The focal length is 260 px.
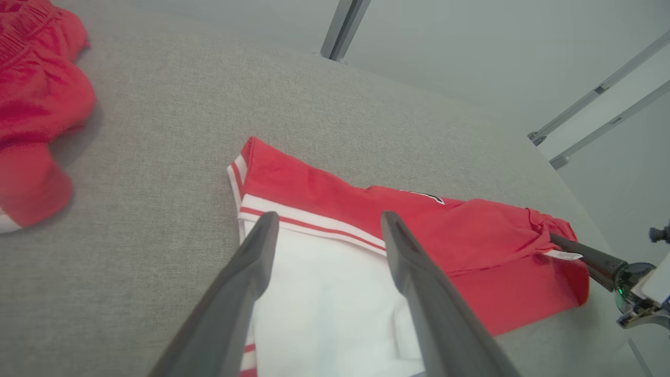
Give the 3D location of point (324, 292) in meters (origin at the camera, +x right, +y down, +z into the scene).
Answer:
(-0.008, 0.060, 0.171)

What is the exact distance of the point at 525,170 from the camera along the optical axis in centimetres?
45.0

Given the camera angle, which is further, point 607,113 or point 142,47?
point 607,113

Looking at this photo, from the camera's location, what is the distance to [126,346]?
0.424 feet

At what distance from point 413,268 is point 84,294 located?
6.67 inches

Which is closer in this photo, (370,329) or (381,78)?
(370,329)

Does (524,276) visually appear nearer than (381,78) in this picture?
Yes

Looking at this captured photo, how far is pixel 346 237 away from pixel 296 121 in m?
0.138

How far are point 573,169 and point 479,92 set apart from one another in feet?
1.531

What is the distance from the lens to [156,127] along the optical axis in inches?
7.65

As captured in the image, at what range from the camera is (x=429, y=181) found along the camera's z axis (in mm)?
299

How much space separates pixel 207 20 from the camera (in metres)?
0.535

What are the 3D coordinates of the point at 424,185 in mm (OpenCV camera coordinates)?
(100, -19, 291)

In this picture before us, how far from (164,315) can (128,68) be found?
0.697 feet

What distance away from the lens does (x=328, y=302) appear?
169 mm

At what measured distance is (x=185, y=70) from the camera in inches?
9.46

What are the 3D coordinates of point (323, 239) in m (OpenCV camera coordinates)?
(-0.009, 0.027, 0.188)

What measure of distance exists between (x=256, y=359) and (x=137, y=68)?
257mm

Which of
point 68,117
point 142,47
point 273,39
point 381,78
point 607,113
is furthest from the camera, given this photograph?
point 607,113

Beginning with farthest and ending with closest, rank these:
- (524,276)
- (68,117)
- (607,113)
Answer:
(607,113) → (524,276) → (68,117)

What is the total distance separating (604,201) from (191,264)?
120.7cm

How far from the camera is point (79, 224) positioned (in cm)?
14.4

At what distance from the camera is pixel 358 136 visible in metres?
0.289
